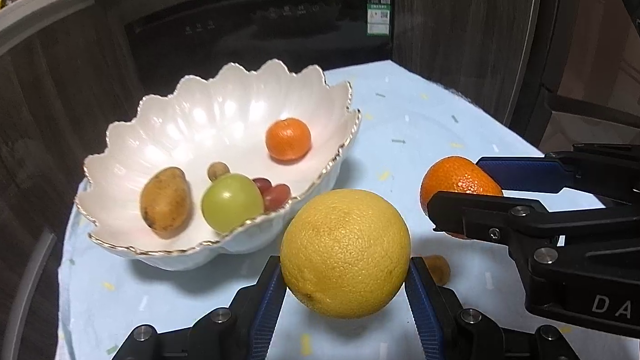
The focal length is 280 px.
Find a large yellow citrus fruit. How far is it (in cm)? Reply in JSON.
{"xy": [345, 253], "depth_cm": 9.2}
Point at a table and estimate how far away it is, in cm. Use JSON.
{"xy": [462, 128], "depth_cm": 31.6}
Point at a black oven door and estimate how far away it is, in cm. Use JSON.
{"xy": [258, 19], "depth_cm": 44.4}
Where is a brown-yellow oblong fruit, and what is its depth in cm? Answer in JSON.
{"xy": [166, 202], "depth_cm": 19.0}
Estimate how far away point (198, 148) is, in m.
0.30
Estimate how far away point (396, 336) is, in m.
0.16
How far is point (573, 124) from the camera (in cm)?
47.1
